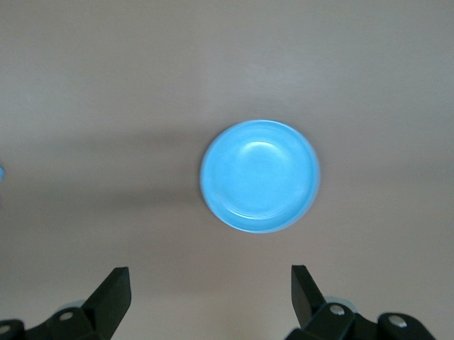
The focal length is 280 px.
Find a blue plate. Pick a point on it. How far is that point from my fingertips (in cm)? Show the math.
Where the fingertips would meet: at (210, 270), depth ≈ 16.4 cm
Blue plate: at (260, 170), depth ≈ 48.0 cm
Ahead = object depth − fingertip depth = 48.0 − 16.4 = 31.6 cm
Right of the fingertips ≈ 6.7 cm
Down from the fingertips ≈ -6.1 cm
Distance = √(ahead² + right² + down²) = √(31.6² + 6.7² + (-6.1)²) = 32.9 cm
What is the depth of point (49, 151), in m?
0.467
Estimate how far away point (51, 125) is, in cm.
45.7
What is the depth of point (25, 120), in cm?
45.4
